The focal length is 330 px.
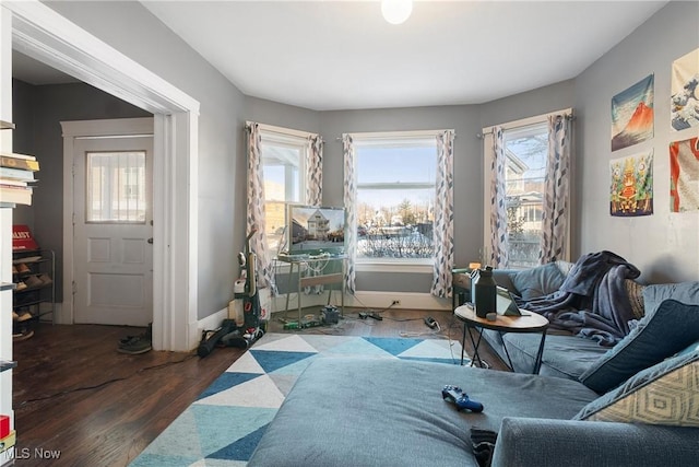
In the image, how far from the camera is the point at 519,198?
160 inches

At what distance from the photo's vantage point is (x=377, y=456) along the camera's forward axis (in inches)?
38.5

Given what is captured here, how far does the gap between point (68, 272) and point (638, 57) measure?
584cm

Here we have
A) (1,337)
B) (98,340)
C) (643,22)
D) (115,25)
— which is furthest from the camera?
(98,340)

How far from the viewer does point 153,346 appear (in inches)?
119

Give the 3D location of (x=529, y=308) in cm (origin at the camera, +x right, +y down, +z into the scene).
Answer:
(150, 63, 279)

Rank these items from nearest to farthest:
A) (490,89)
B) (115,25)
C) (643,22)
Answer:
(115,25), (643,22), (490,89)

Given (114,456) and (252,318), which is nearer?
(114,456)

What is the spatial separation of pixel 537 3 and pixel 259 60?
92.8 inches

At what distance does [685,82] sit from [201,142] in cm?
377

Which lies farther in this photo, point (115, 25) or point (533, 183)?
point (533, 183)

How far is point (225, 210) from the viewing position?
373cm

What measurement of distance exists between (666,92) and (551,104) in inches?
57.0

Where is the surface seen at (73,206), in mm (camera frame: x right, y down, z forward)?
(-3079, -305, 3730)

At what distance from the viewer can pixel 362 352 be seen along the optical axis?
3010 millimetres

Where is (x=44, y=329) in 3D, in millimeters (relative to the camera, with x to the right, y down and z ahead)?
(-3244, 1021, 3551)

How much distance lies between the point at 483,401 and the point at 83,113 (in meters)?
4.69

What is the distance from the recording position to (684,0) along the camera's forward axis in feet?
7.29

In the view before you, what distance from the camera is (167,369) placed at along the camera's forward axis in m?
2.64

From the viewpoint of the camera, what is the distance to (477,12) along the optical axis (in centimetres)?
246

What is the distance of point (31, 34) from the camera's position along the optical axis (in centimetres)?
169

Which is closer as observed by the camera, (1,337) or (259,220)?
(1,337)

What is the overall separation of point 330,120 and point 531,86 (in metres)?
2.48
